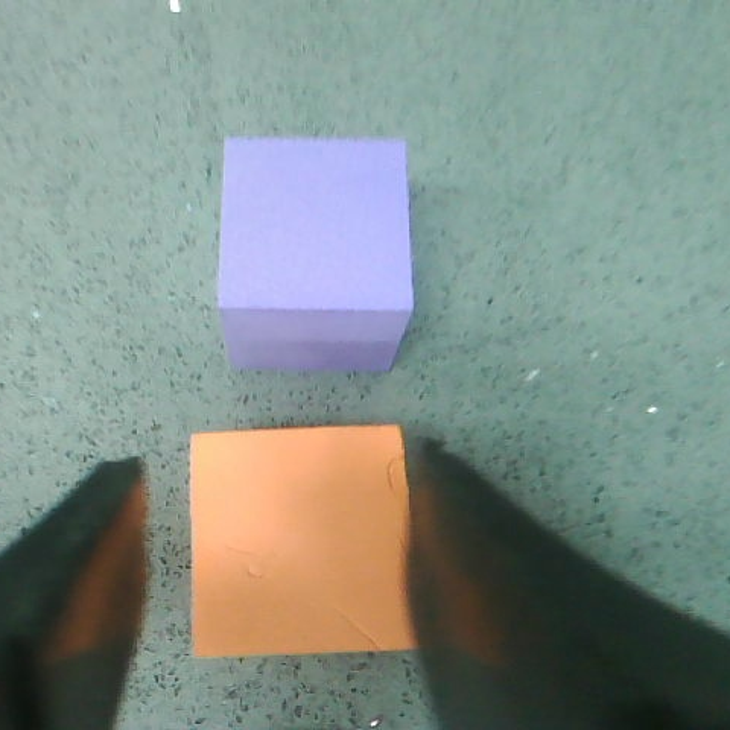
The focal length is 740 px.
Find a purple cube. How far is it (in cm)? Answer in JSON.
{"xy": [315, 251], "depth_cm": 23.7}
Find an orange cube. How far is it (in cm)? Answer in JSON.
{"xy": [303, 539], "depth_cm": 20.9}
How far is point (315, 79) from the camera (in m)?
0.336
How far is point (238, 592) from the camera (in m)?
0.204
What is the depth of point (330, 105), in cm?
33.1
